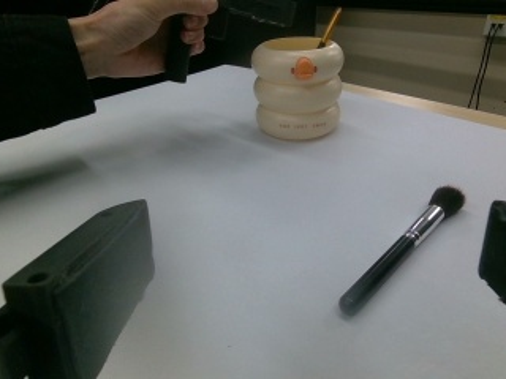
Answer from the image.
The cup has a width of 0.097 m.
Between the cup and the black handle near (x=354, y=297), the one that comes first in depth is the black handle.
